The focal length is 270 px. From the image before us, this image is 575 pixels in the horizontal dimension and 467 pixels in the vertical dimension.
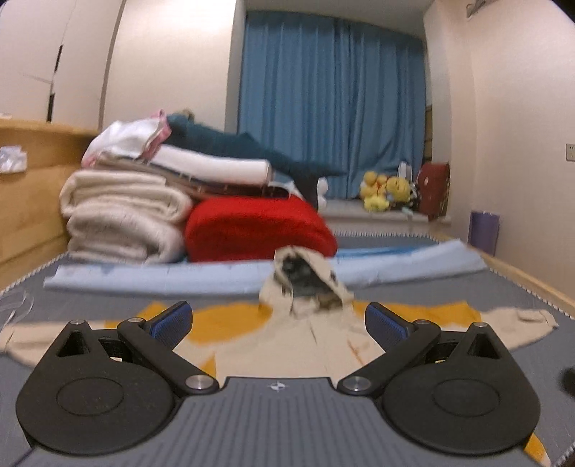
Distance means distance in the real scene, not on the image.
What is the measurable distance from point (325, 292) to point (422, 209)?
1210 mm

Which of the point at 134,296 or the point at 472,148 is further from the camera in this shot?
the point at 472,148

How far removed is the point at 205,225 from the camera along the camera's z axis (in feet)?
3.010

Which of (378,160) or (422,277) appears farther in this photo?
(378,160)

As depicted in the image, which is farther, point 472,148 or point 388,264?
point 472,148

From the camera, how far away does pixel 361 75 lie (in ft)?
6.219

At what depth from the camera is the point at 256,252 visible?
97.9 cm

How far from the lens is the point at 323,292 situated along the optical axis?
28.12 inches

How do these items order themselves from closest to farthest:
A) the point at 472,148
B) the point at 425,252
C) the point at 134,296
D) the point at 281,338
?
the point at 281,338
the point at 134,296
the point at 425,252
the point at 472,148

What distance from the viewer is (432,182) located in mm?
1480

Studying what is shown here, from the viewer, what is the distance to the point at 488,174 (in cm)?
128.9

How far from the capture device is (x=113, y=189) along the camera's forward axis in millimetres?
900

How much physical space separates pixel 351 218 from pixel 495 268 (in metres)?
0.858

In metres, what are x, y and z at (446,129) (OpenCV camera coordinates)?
(1.132, -0.756, 1.435)

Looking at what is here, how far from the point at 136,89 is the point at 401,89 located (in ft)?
7.028

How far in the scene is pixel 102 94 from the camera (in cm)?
120.2

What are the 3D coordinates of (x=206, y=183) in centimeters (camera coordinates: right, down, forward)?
(-29.1, -22.4, 100.1)

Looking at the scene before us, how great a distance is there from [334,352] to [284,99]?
198.9 centimetres

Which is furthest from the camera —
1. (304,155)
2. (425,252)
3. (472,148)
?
(304,155)

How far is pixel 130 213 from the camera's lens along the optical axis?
88.6cm

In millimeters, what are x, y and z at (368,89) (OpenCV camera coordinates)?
(759, -1307, 1943)

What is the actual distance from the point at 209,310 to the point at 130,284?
0.307 m

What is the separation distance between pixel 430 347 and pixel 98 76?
187.9 centimetres
